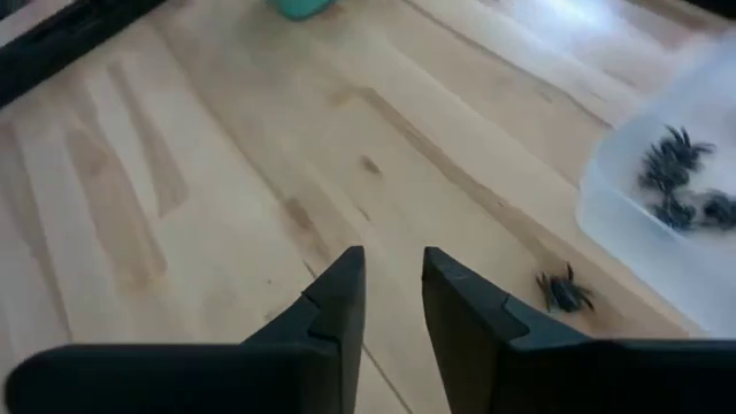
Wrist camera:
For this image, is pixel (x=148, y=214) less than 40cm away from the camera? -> yes
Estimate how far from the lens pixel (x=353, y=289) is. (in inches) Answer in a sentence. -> The z-distance from the camera to pixel (x=353, y=289) is 3.1in.
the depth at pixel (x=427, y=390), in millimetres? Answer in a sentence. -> The z-distance from the camera to pixel (x=427, y=390) is 216mm.
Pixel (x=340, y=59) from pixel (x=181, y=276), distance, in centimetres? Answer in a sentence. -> distance from pixel (x=340, y=59) to pixel (x=181, y=276) is roughly 23.2cm
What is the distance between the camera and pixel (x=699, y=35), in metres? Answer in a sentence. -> In camera coordinates, pixel (x=699, y=35) has a depth of 0.277m.
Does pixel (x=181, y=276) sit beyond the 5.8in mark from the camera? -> yes
